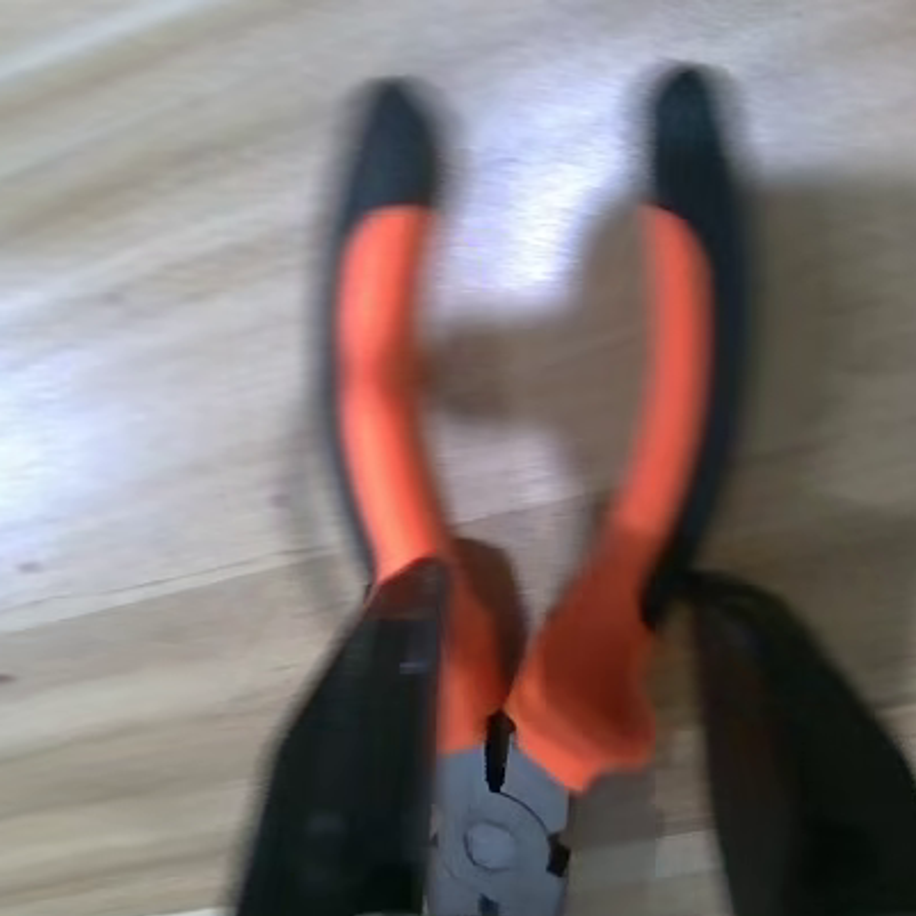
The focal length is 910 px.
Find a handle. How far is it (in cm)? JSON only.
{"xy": [579, 706], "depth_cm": 11.4}
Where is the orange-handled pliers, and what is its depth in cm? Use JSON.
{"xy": [533, 732], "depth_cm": 11.7}
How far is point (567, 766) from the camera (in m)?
0.12
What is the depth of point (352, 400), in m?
0.12
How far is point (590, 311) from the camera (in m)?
0.12
